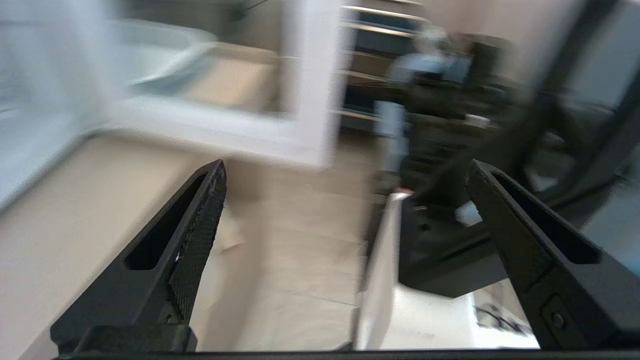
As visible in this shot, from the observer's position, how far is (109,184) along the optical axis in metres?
0.478

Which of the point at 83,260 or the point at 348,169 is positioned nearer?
the point at 83,260

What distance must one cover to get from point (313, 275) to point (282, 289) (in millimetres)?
161

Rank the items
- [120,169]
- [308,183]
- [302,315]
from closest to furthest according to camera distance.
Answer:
[120,169]
[302,315]
[308,183]

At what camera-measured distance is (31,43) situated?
0.436m

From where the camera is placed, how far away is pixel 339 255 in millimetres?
1587

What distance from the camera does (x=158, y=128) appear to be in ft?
1.741

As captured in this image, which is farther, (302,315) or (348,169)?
(348,169)

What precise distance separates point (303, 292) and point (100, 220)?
1.088m

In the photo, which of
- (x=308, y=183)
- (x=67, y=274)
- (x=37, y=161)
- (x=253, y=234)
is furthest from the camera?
(x=308, y=183)

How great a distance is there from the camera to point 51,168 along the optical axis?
47.8 centimetres

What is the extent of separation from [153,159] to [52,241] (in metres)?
0.186

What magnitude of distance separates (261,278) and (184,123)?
94.4cm

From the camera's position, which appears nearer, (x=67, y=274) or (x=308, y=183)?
(x=67, y=274)

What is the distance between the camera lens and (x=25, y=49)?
1.445 ft

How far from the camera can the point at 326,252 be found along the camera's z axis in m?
1.586

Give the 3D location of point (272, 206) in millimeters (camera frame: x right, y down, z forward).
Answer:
(-256, 140, 1727)

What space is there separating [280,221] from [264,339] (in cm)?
59.8

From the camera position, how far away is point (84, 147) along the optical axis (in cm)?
53.1

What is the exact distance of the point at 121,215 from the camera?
436 mm

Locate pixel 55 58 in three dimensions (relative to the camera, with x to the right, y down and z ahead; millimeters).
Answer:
(-370, -169, 451)

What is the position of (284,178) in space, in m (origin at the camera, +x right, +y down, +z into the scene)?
(-0.213, -0.013, 1.940)

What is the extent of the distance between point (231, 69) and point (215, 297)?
0.604 metres
